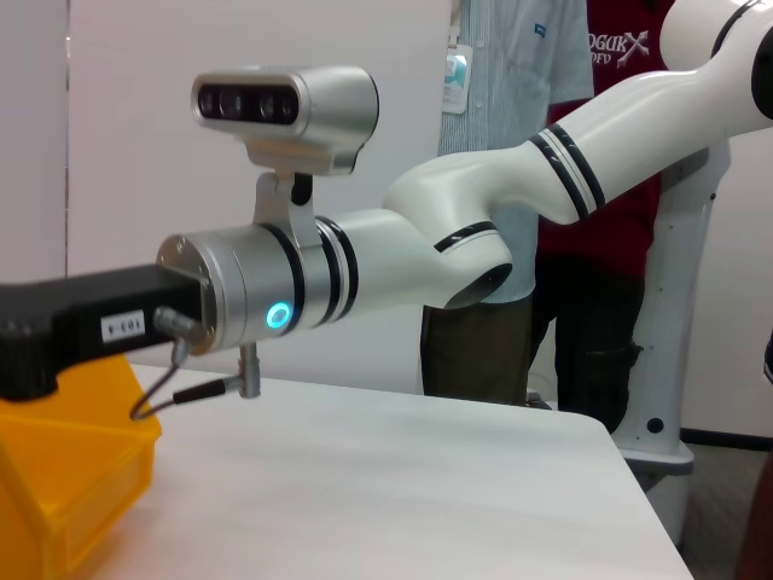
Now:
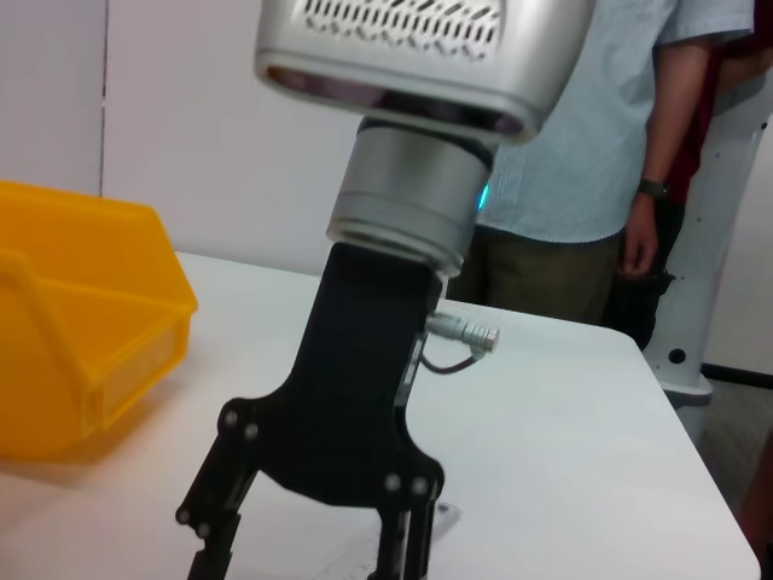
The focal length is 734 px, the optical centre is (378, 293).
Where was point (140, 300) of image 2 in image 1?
[104, 429]
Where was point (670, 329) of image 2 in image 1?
[645, 399]
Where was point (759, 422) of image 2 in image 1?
[744, 484]
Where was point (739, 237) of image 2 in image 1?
[703, 301]
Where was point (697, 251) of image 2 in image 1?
[662, 320]
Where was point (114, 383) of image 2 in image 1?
[76, 523]
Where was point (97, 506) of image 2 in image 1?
out of view
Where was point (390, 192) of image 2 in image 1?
moved
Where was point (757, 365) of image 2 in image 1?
[736, 426]
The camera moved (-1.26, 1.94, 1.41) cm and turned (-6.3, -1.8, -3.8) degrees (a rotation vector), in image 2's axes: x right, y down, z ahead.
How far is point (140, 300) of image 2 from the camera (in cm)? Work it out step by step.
Match in image 1: (104, 429)
Lens distortion: small
Corrected for the turn = (104, 429) rotated by (6.3, 1.8, 3.8) degrees = (128, 329)
Shift in y = 329 − 300 = 29 px
Pixels from centre = 329 − 293 = 36 px
Depth = (focal length × move down − pixels from centre × move ahead) / shift = (734 × 1.94 − 36 × 1.41) / 29 = (1423.96 − 50.76) / 29 = 1373.2 / 29 = 47.4 cm
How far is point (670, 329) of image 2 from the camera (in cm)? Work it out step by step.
Match in image 1: (645, 399)
Lens distortion: small
Corrected for the turn = (645, 399) rotated by (6.3, 1.8, 3.8) degrees = (663, 337)
Shift in y = 337 − 329 = 8 px, too small to triangulate
Estimated depth ≈ 195.8 cm
